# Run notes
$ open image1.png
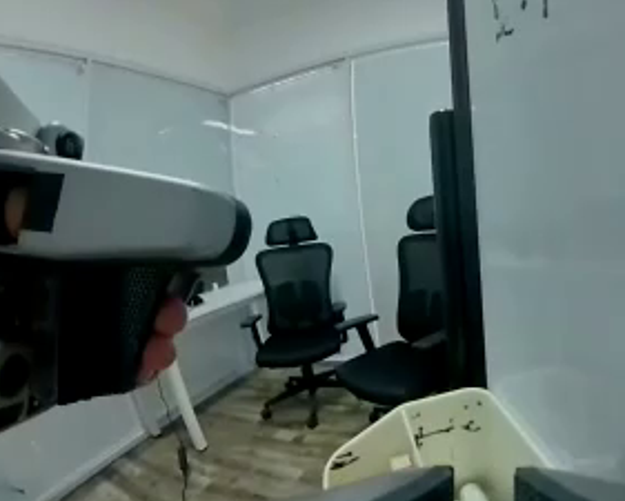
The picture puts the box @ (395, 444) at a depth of 0.17 m.
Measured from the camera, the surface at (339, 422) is 1.80 m away.
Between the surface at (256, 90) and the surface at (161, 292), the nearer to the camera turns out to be the surface at (161, 292).
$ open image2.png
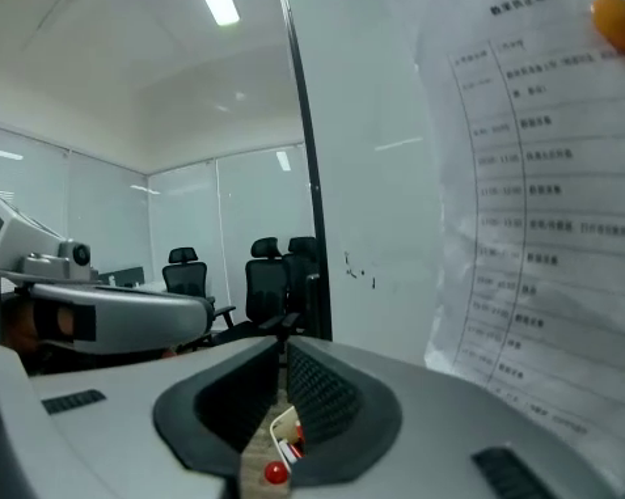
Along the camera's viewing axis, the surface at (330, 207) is 0.23 m out.
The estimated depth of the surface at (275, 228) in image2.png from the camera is 2.26 m.
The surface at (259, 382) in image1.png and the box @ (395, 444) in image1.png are 2.57 m apart.
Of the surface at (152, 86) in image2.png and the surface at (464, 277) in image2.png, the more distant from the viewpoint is the surface at (152, 86) in image2.png.
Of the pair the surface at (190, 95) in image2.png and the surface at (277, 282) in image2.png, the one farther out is the surface at (190, 95) in image2.png.
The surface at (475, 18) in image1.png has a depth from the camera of 0.14 m.
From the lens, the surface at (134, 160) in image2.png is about 1.85 m away.
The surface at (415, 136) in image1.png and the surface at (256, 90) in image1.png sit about 1.42 m from each other.
